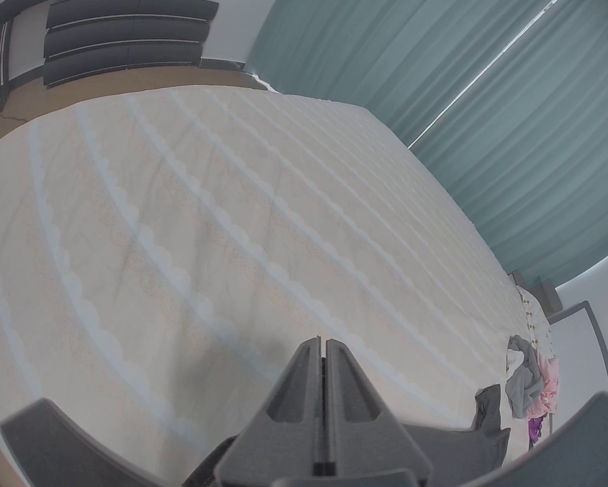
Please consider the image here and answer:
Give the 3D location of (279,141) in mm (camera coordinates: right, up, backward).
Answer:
(-47, 183, -340)

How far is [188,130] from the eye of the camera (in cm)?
25.0

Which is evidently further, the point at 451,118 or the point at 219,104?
the point at 451,118

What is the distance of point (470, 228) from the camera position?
79.8 cm

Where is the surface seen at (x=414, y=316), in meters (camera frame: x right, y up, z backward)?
(0.167, -0.112, -0.270)

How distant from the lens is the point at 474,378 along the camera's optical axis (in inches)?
10.20

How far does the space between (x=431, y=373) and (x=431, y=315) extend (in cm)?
9.7

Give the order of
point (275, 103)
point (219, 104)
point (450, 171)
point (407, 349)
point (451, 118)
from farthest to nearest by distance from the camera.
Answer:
point (450, 171), point (451, 118), point (275, 103), point (219, 104), point (407, 349)

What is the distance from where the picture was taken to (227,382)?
0.441 feet

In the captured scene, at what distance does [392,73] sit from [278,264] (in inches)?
58.32

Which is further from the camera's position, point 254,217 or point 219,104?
point 219,104

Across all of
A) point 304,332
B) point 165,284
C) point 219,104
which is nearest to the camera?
point 165,284

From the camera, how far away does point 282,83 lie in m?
1.43

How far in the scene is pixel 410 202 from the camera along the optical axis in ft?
1.64

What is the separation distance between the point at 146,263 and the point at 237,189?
5.24 inches

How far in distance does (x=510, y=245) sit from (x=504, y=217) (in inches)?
9.65

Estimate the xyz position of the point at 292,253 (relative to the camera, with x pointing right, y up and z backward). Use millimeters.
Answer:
(-13, -11, -229)

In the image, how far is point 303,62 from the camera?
1.25 meters

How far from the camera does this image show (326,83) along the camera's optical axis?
1252 millimetres

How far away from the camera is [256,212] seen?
0.774 ft

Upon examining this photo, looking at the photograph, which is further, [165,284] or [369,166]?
[369,166]

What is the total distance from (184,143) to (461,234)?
871 millimetres

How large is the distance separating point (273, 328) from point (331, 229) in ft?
0.52
